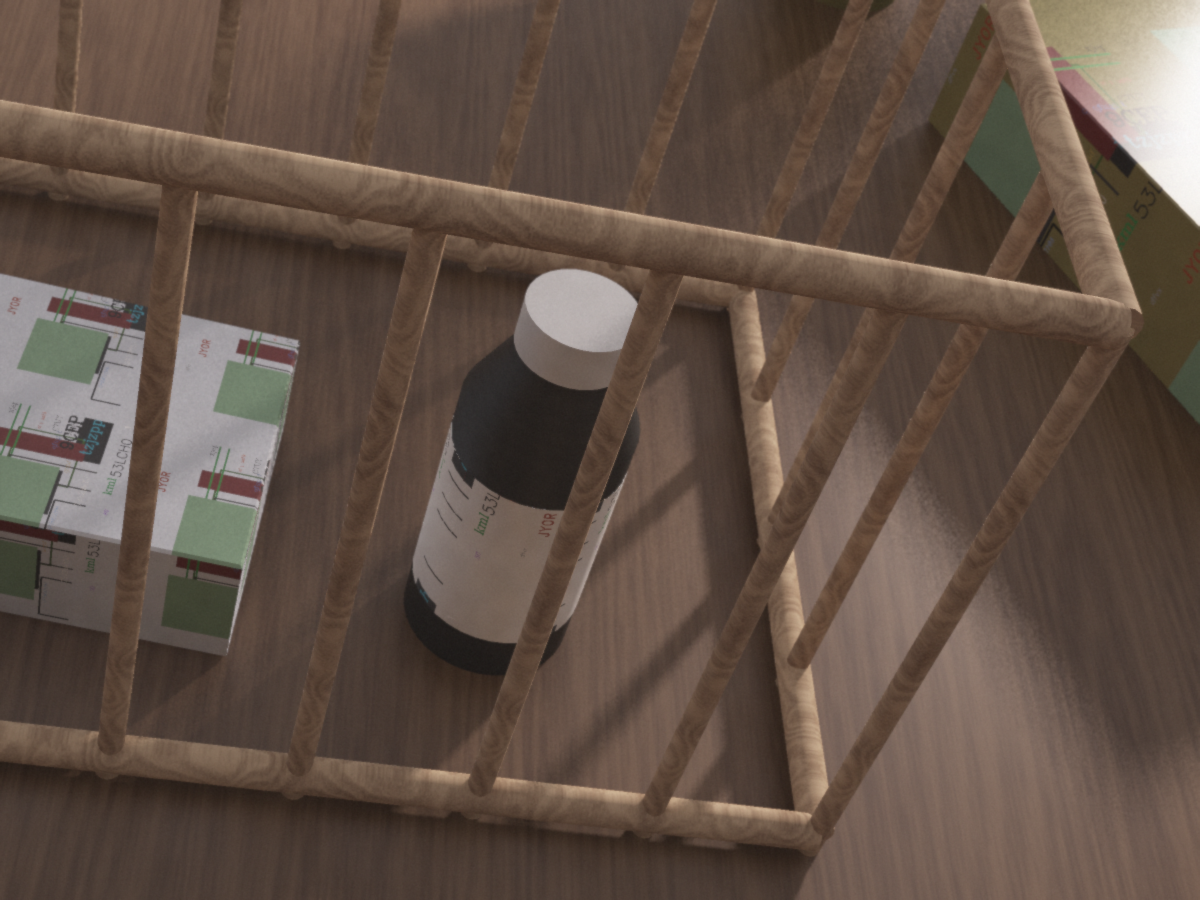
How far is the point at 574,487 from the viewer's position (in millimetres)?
411

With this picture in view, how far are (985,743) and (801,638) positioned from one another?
0.069m

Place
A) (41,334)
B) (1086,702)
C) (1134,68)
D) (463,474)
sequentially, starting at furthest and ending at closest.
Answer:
1. (1134,68)
2. (1086,702)
3. (41,334)
4. (463,474)

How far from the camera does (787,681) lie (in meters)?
0.544

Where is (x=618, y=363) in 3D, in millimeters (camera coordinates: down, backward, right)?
(-18, -386, 4)

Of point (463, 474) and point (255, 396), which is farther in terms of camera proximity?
point (255, 396)

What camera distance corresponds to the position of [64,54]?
0.583 m

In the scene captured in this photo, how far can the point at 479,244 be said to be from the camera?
2.110ft

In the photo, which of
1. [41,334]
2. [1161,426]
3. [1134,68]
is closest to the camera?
[41,334]

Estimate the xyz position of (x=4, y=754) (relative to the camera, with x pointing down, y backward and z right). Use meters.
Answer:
(0.075, -0.466, -0.146)

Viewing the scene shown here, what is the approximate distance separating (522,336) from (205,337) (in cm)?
12.0

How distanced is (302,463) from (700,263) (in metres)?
0.237

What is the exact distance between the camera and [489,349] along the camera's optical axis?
62.5cm

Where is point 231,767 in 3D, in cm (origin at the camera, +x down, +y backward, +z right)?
(8.0, -47.6, -9.3)

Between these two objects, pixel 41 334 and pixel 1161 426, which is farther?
pixel 1161 426

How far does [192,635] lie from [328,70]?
11.05 inches

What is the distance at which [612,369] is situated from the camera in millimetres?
465

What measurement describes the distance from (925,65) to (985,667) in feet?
1.109

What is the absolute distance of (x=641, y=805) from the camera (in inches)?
19.64

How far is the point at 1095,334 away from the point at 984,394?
298 millimetres

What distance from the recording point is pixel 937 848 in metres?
0.528

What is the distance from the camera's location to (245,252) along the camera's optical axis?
24.73 inches
